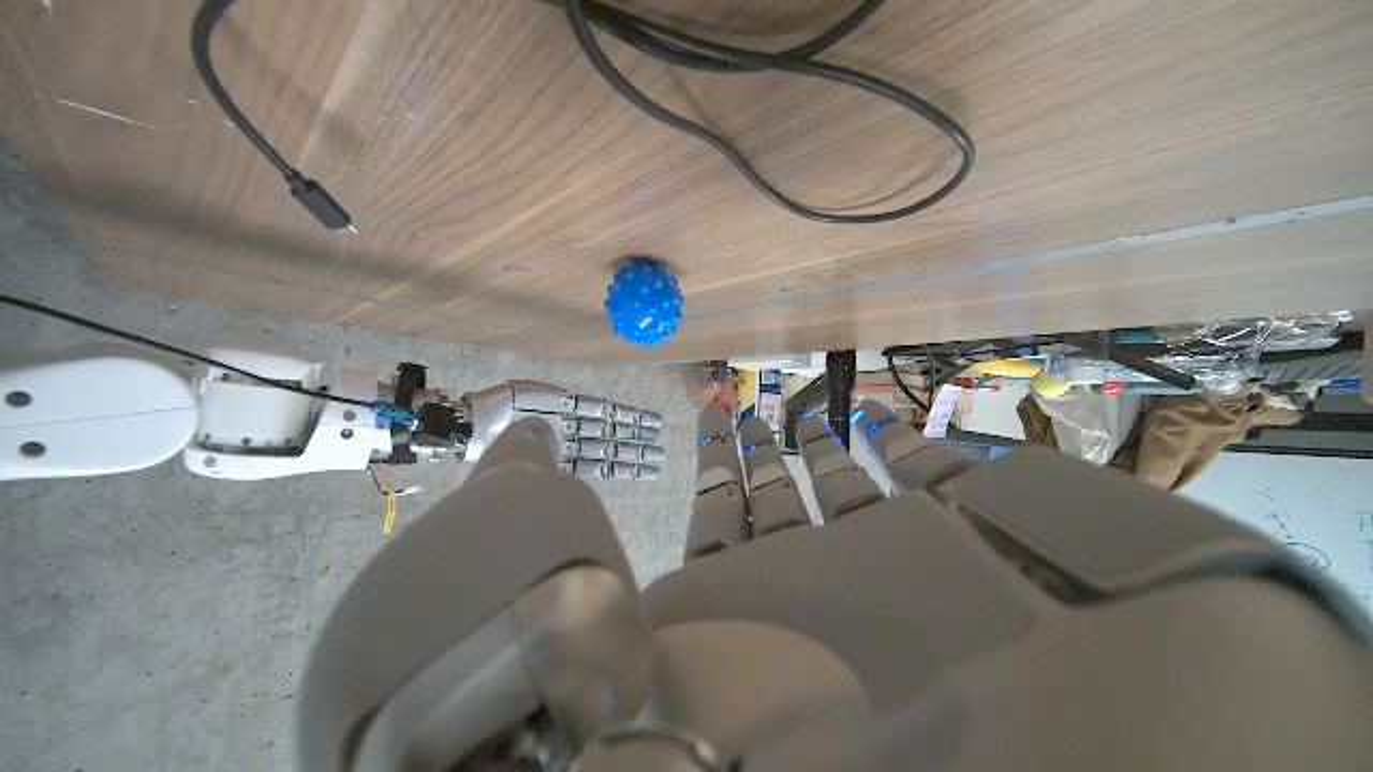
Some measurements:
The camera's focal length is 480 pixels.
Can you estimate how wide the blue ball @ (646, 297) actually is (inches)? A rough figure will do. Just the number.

2

